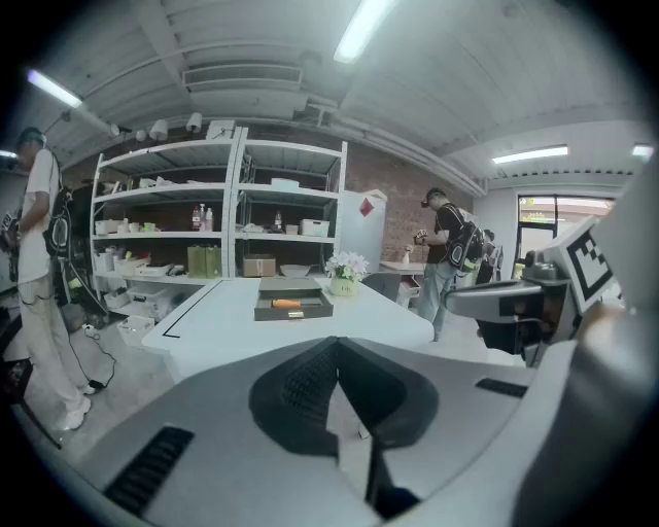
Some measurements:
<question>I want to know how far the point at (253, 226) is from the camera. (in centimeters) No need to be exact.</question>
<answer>I'd say 134 centimeters.</answer>
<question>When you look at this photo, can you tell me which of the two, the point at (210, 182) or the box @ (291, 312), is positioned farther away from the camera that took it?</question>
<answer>The point at (210, 182) sits farther back.</answer>
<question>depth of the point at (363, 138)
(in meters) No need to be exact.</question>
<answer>Around 1.78 meters.</answer>
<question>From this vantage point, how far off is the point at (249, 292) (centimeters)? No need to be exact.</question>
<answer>I'd say 60 centimeters.</answer>
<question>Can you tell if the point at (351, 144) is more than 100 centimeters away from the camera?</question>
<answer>Yes.</answer>
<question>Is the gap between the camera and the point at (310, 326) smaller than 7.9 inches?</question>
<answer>No.</answer>
